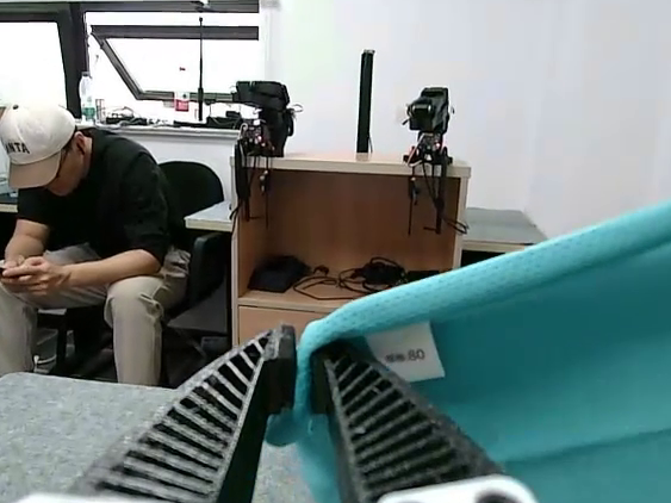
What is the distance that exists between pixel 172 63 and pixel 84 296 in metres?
1.389

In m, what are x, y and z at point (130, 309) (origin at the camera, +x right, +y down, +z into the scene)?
(-0.661, 0.186, 1.735)

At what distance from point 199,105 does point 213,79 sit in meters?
0.148

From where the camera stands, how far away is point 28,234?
5.864 feet

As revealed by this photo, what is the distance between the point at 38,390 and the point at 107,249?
47.26 inches

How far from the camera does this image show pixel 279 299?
4.806ft

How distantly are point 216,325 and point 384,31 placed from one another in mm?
1414

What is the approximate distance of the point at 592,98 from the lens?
2186 mm

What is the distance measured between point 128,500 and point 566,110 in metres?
2.430

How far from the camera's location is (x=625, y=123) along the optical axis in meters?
2.167

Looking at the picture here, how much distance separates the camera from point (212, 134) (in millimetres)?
2571

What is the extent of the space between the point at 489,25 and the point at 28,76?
2.312 metres

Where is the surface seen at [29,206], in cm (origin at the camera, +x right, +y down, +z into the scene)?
(-101.3, -14.8, 177.0)

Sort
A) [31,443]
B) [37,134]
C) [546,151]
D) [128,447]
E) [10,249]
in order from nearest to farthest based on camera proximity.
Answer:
1. [128,447]
2. [31,443]
3. [37,134]
4. [10,249]
5. [546,151]

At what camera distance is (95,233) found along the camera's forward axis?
1.820 m

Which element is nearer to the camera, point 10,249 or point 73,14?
point 10,249

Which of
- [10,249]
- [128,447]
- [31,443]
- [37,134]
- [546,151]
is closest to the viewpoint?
[128,447]

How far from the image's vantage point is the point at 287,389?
12.2 centimetres

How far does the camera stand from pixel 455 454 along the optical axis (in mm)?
88

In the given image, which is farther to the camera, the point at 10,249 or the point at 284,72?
the point at 284,72

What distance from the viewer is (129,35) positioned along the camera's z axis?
8.666 feet

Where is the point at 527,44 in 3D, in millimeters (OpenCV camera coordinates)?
(772, -833, 2208)
